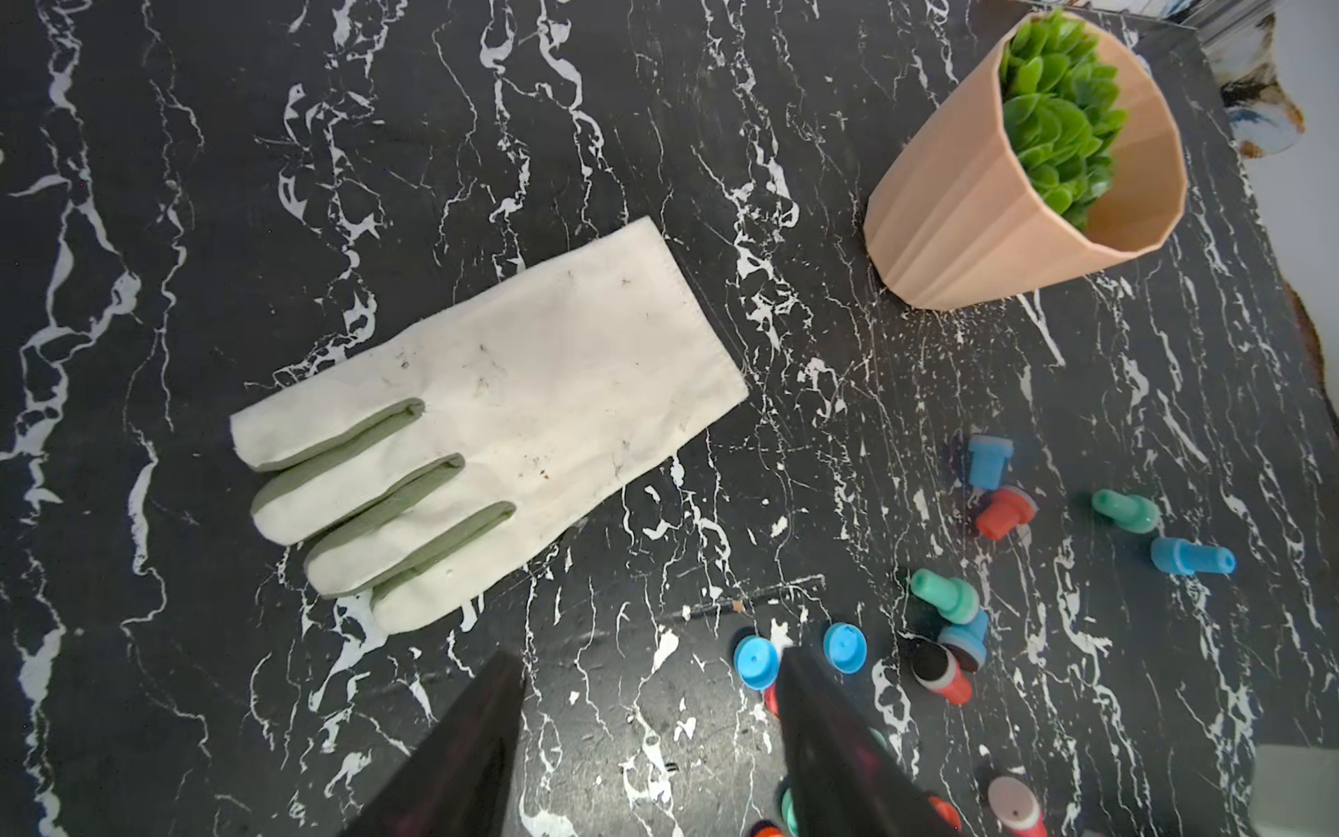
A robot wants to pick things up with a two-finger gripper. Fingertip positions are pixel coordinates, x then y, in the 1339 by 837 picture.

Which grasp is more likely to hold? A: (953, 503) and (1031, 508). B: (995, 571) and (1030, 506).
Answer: A

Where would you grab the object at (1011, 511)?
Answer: [[984, 430], [997, 548]]

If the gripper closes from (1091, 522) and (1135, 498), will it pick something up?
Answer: Yes

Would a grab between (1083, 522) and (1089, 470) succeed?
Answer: No

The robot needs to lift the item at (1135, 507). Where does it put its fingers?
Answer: [[1108, 539], [1113, 481]]

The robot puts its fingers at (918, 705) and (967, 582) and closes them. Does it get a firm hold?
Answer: Yes

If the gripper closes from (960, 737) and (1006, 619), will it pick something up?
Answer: No

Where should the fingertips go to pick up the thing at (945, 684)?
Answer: [[923, 707], [951, 563]]

